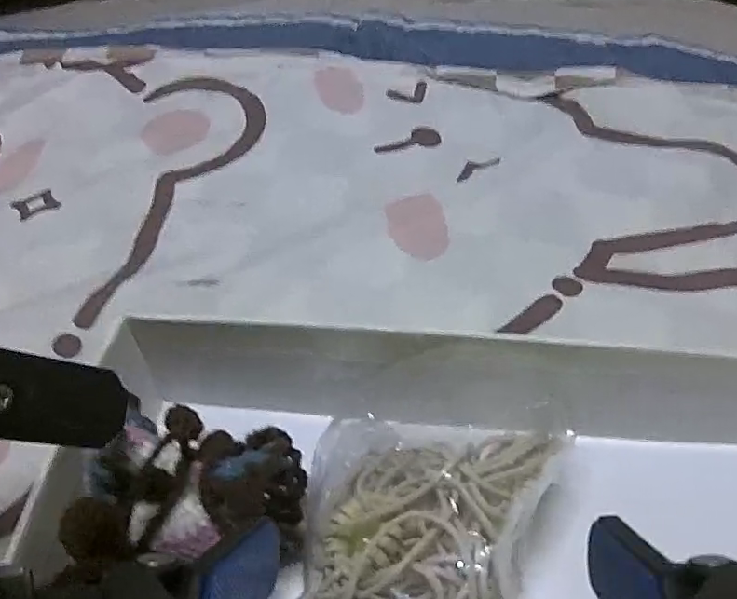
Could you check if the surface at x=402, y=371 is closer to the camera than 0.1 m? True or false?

False

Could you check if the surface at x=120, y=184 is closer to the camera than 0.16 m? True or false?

False

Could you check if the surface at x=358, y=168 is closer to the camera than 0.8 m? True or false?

True

